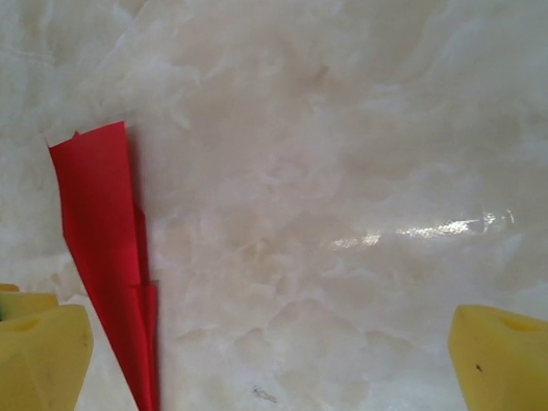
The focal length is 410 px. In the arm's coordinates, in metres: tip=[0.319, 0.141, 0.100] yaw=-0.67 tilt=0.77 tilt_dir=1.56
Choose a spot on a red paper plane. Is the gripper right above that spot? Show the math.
Red paper plane: at (103, 230)
Where the gripper would land: (381, 279)
Error right in the picture ~ -0.166 m
Error up in the picture ~ 0.021 m
Picture right, in the arm's axes = (cos(yaw), sin(yaw)) = (cos(-0.67), sin(-0.67)) = (0.784, -0.621)
Picture up, in the arm's axes = (-sin(yaw), cos(yaw)) = (0.621, 0.784)
Move = error right * picture right + error up * picture up = -0.166 * (0.784, -0.621) + 0.021 * (0.621, 0.784) = (-0.117, 0.120) m
Target = tip + move = (0.319, 0.141) + (-0.117, 0.120) = (0.202, 0.261) m
Distance to move = sqrt((-0.117)**2 + 0.120**2) = 0.168 m
Lined up (within 0.02 m)? 0.168 >= 0.02, so no
